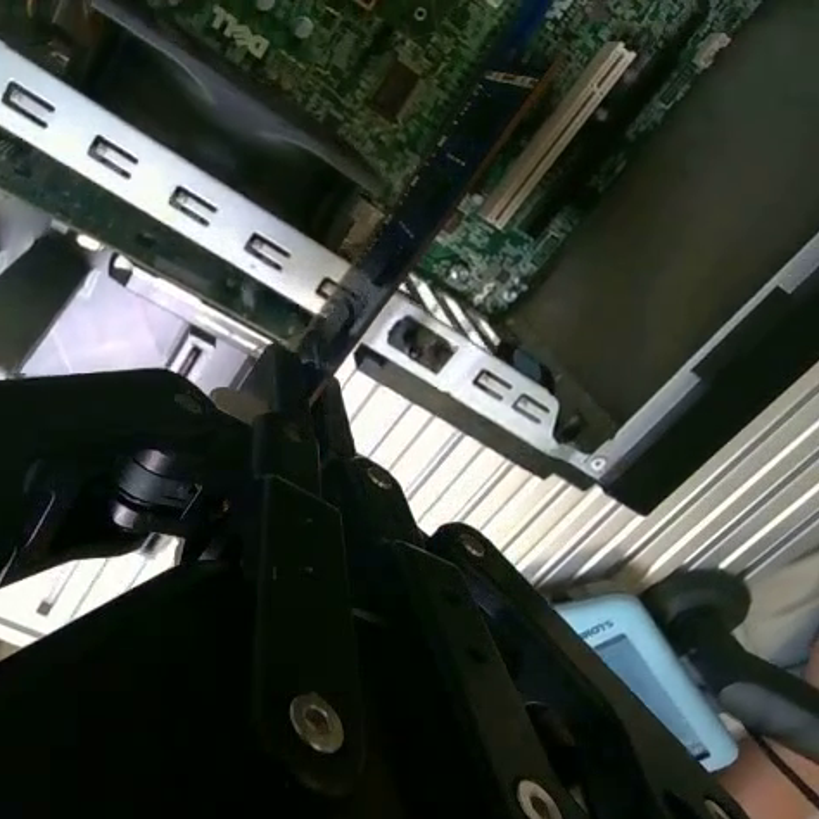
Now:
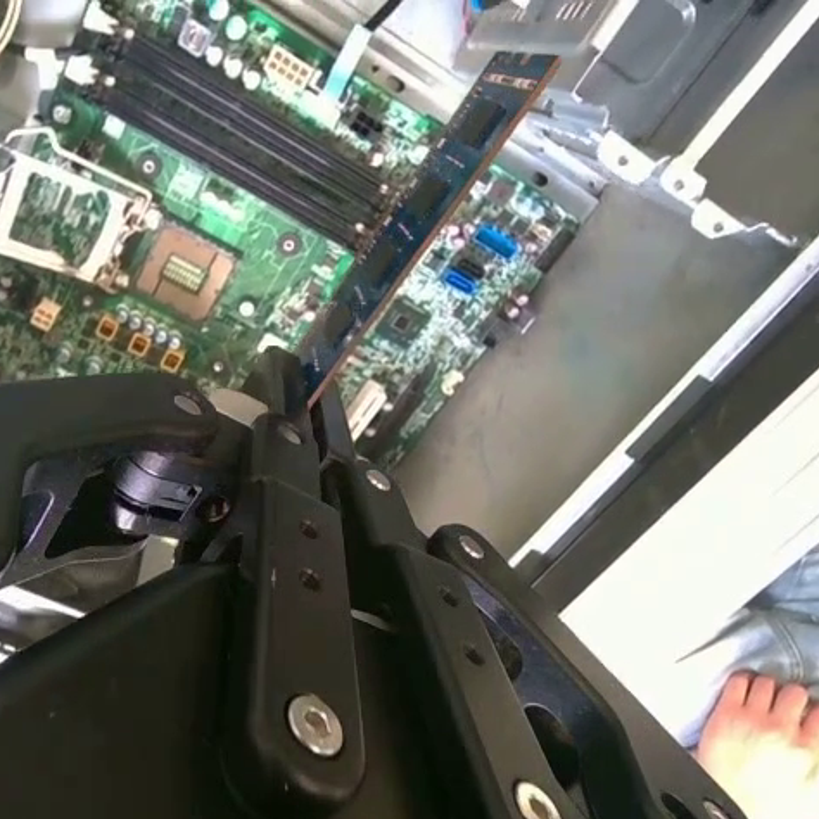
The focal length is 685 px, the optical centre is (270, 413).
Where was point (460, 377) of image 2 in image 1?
[722, 42]
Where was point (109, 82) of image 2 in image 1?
out of view
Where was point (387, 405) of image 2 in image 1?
[630, 73]
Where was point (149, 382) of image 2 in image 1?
on the gripper
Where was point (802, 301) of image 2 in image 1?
out of view
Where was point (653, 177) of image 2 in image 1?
out of view
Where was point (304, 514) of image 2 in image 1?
on the gripper
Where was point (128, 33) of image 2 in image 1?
out of view
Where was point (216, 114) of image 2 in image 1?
out of view
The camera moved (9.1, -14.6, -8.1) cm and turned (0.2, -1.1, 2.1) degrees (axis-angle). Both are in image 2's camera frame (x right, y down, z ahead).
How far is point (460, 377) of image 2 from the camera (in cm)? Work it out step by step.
Match in image 1: (722, 42)
Lens distortion: small
Corrected for the turn = (722, 42) rotated by (-0.2, 1.1, -2.1) degrees = (726, 24)
Shift in y = 24 - 377 = -353 px
Pixels from centre = 24 - 413 = -389 px
Depth = (focal length * move down - pixels from centre * move ahead) / shift = (685 * (-14.6) - (-389) * (-8.1)) / (-353) = (-10001 - 3150.9) / (-353) = -13151.9 / (-353) = 37.3 cm
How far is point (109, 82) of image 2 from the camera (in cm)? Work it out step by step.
Match in image 1: out of view, so can't triangulate
Estimated depth ≈ 29.5 cm
